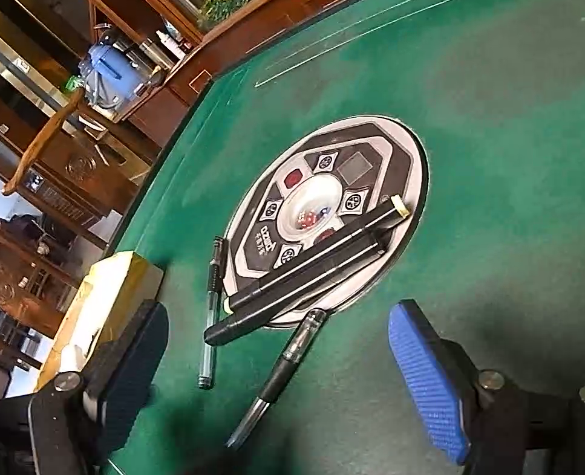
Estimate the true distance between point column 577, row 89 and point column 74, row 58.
A straight line from point column 577, row 89 to point column 74, row 58 would be 248.1 centimeters long.
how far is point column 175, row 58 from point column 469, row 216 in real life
The distance of point column 469, row 216 from point column 175, row 58 is about 164.0 centimeters.
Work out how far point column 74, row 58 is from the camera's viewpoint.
The distance from the camera to point column 74, row 58 is 183.3 centimeters.
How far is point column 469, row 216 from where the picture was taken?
Seen from the camera, point column 469, row 216 lies at a depth of 19.3 centimeters.
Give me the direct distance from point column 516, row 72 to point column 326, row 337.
The actual distance between point column 516, row 72 and point column 326, row 337 is close to 22.8 centimeters.
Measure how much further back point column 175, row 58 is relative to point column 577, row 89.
Relative to point column 577, row 89, point column 175, row 58 is further back by 131.0 centimeters.
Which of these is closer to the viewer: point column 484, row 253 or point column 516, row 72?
In the depth comparison of point column 484, row 253 and point column 516, row 72, the closer one is point column 484, row 253.
